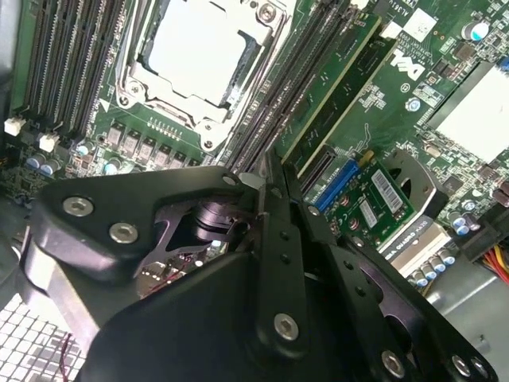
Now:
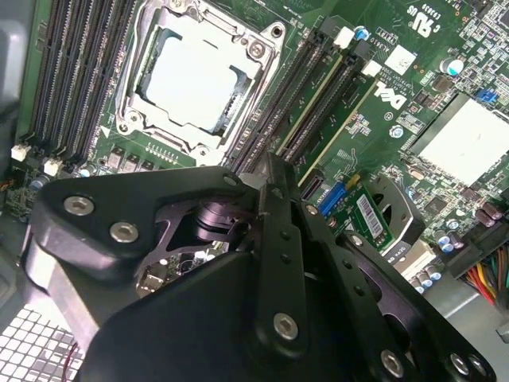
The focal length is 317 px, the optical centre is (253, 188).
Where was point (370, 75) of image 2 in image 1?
[389, 37]
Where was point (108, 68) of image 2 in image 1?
[107, 33]
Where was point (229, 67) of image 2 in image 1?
[237, 32]
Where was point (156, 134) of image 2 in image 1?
[158, 107]
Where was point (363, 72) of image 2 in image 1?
[381, 35]
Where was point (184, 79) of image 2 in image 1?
[189, 45]
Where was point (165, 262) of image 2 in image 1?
hidden
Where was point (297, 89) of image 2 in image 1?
[308, 58]
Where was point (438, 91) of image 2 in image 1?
[459, 59]
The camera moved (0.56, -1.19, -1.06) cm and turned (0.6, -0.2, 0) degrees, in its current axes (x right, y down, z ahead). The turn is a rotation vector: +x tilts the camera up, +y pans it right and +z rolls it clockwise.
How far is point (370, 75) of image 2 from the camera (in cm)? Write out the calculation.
Same point in image 1: (389, 37)
Lens distortion: small
Without the rotation = (389, 37) rotated by (-0.6, 0.2, 0) degrees = (390, 41)
Disparity in y = 41 − 75 = -34 px
Pixels from centre = 41 − 188 = -147 px
Depth = (focal length × move down − pixels from centre × move ahead) ÷ disparity = (317 × (-1.19) − (-147) × (-1.06)) ÷ (-34) = (-377.23 − 155.82) ÷ (-34) = -533.05 ÷ (-34) = 15.7 cm
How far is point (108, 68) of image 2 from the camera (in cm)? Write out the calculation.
Same point in image 1: (107, 33)
Lens distortion: small
Without the rotation = (107, 33) rotated by (-0.6, 0.2, 0) degrees = (109, 37)
Disparity in y = 37 − 68 = -31 px
Pixels from centre = 37 − 188 = -151 px
Depth = (focal length × move down − pixels from centre × move ahead) ÷ disparity = (317 × (-1.19) − (-151) × (-1.06)) ÷ (-31) = (-377.23 − 160.06) ÷ (-31) = -537.29 ÷ (-31) = 17.3 cm
